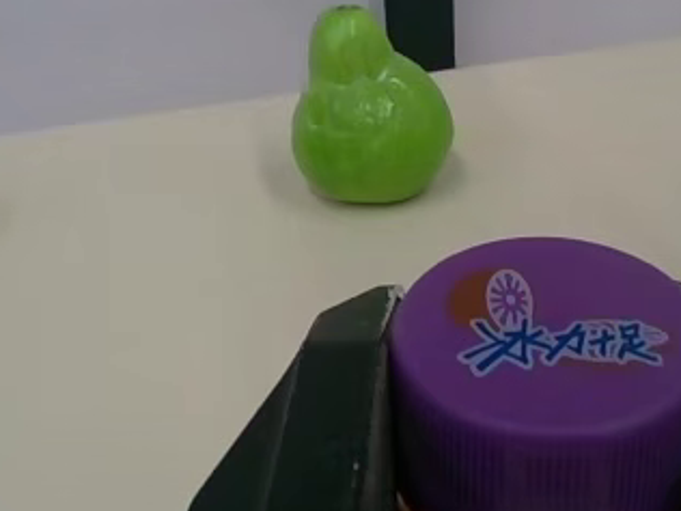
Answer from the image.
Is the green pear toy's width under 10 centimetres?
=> Yes
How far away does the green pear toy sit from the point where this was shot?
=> 37.5 centimetres
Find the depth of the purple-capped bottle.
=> 7.5 centimetres
